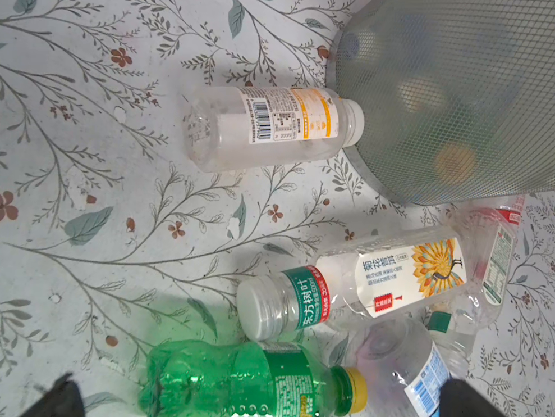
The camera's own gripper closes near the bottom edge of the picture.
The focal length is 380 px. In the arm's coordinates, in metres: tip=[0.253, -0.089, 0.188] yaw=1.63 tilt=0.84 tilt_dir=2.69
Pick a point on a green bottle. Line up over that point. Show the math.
Green bottle: at (248, 401)
Going straight down, the gripper lands at: (128, 332)
Gap right in the picture ≈ 0.060 m
Gap up in the picture ≈ -0.035 m
Picture right, in the arm's axes = (cos(yaw), sin(yaw)) = (cos(1.63), sin(1.63)) = (-0.059, 0.998)
Picture up, in the arm's axes = (-sin(yaw), cos(yaw)) = (-0.998, -0.059)
Move = gap right × picture right + gap up × picture up = 0.060 × (-0.059, 0.998) + (-0.035) × (-0.998, -0.059) = (0.031, 0.062) m
Target = tip + move = (0.253, -0.089) + (0.031, 0.062) = (0.284, -0.027) m
Length of the move = √(0.031² + 0.062²) = 0.069 m
Lined up before the move (within 0.02 m)? 0.069 ≥ 0.02, so no
